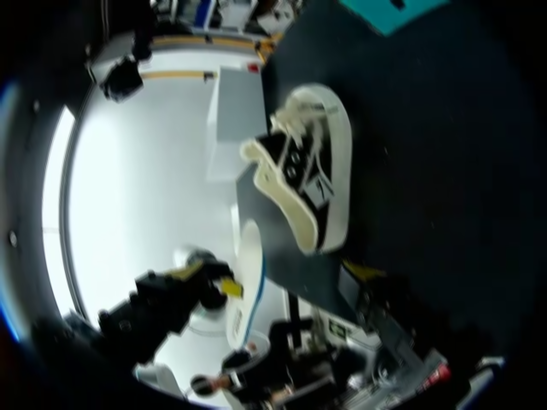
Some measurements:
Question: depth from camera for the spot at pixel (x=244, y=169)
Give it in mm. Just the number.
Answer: 649

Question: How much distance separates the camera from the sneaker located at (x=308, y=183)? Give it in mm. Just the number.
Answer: 211

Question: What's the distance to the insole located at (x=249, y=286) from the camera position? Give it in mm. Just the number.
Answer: 245

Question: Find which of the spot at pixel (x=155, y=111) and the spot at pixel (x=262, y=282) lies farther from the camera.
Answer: spot at pixel (x=155, y=111)

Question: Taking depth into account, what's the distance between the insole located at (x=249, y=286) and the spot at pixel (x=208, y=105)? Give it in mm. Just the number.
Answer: 1877

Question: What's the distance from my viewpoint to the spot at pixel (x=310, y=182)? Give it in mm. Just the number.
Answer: 212

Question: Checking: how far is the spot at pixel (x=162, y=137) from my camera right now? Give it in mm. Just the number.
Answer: 1395

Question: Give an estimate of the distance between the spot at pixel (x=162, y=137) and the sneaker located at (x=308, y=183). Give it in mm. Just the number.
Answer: 1726

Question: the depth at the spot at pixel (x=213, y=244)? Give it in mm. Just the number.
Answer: 1525

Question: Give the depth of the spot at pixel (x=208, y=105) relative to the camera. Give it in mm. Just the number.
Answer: 1592

